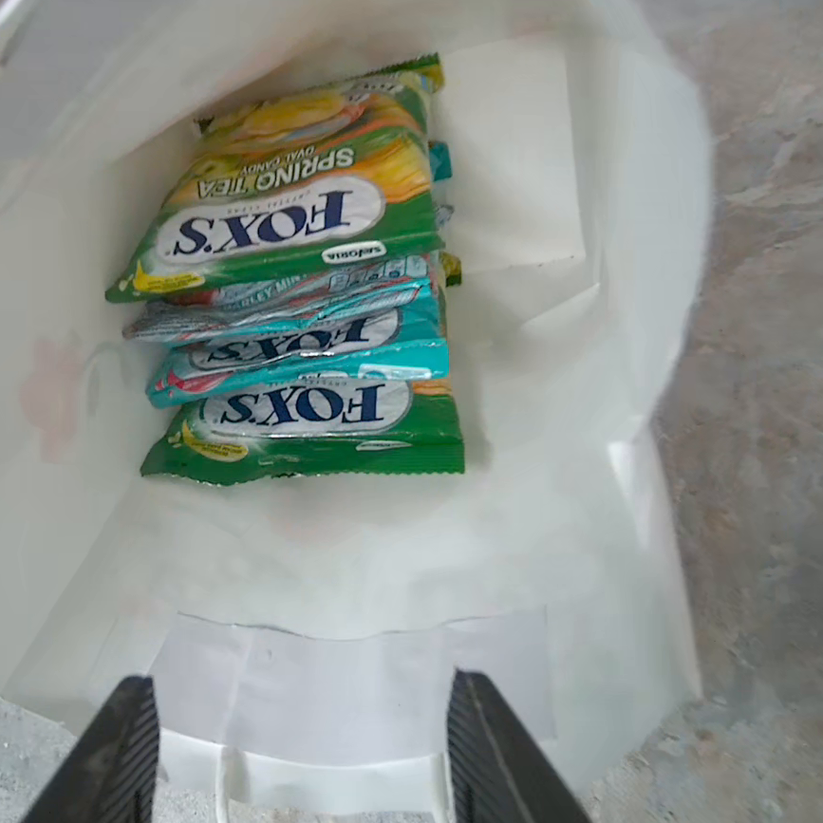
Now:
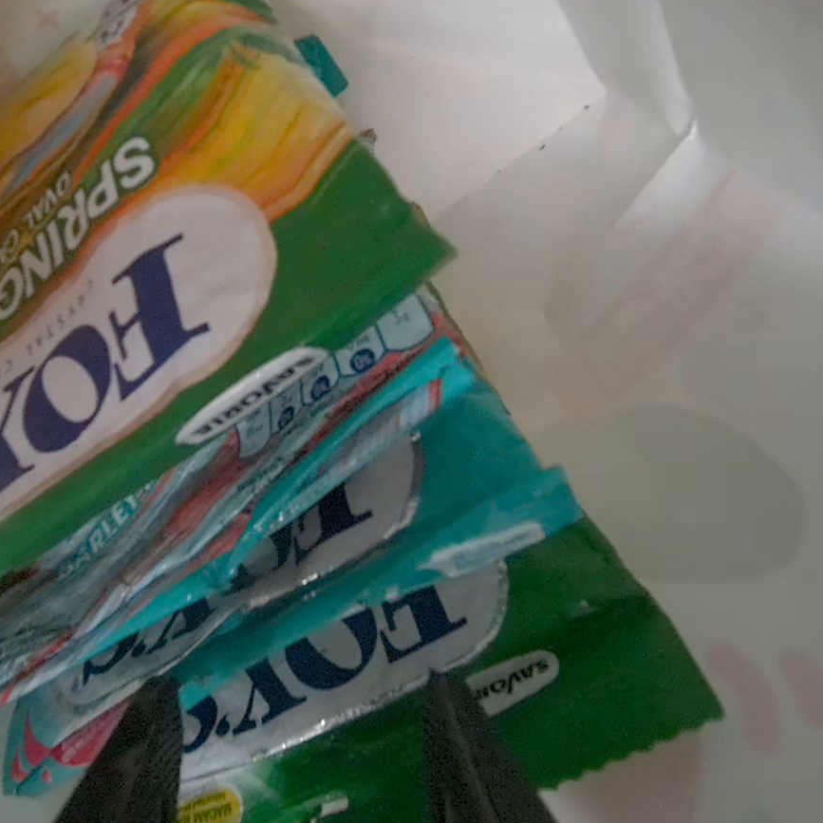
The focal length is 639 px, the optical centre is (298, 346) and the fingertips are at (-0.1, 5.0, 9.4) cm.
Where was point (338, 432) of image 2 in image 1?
[372, 293]
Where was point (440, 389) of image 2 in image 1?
[416, 293]
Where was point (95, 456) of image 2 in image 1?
[287, 248]
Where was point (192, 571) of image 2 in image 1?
[291, 320]
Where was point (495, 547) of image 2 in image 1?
[408, 373]
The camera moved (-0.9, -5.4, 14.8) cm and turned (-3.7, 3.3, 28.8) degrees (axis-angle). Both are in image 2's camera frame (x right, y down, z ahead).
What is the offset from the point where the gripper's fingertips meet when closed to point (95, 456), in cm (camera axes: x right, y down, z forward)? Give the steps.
Same point in image 1: (287, 248)
Lens distortion: small, but non-square pixels can throw off triangulation
Estimated depth ≈ 10.2 cm
Right of the camera ≈ -3.2 cm
Down from the camera ≈ 1.6 cm
From the fingertips = (right, down, depth) - fingertips = (-3.2, 1.6, 10.2) - (-0.1, 5.0, 9.4) = (-3.1, -3.4, 0.8) cm
Between the fingers? no
